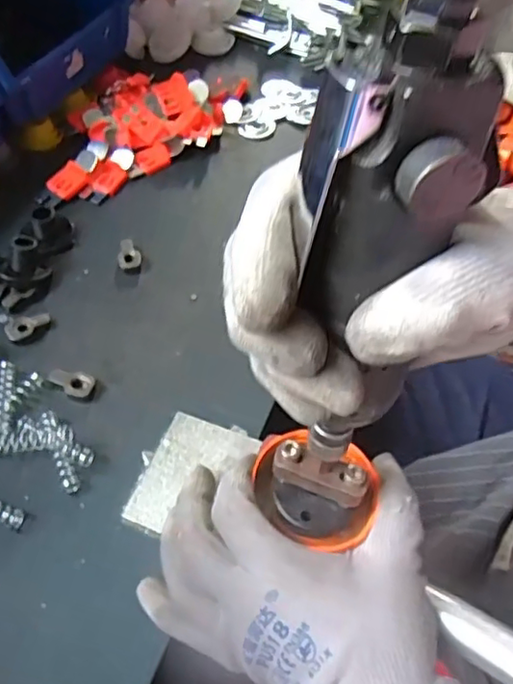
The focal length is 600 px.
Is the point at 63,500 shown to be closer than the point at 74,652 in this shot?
No

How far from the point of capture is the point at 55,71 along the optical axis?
51.3cm

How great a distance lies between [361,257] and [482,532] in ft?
1.210

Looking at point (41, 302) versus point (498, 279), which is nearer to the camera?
point (498, 279)

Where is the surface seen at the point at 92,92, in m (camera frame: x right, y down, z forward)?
(-0.166, -0.254, 0.590)

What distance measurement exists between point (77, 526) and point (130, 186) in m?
0.300

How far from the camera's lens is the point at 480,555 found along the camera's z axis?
455mm

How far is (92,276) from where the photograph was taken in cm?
45.6

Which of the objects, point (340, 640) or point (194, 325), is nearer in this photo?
point (340, 640)

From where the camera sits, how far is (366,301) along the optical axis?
0.171 metres

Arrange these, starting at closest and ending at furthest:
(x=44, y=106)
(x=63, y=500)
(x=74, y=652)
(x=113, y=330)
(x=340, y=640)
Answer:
1. (x=340, y=640)
2. (x=74, y=652)
3. (x=63, y=500)
4. (x=113, y=330)
5. (x=44, y=106)

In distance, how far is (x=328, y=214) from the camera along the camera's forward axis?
0.530ft

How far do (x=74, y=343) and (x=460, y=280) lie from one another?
1.033 ft

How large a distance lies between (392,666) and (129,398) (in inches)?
8.52

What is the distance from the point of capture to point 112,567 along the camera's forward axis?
33.2 centimetres

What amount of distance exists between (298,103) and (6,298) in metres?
0.356

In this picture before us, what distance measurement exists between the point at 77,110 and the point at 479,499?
50.4 cm

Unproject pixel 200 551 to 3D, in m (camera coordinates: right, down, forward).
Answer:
(-0.028, 0.101, 0.298)

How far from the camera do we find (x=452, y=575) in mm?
446

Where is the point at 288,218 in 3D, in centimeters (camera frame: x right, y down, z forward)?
(0.9, -3.5, 16.8)

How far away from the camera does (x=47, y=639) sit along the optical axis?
0.307m

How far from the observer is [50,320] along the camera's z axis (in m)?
0.422

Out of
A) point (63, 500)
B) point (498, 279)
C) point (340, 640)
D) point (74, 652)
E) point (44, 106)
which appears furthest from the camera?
point (44, 106)
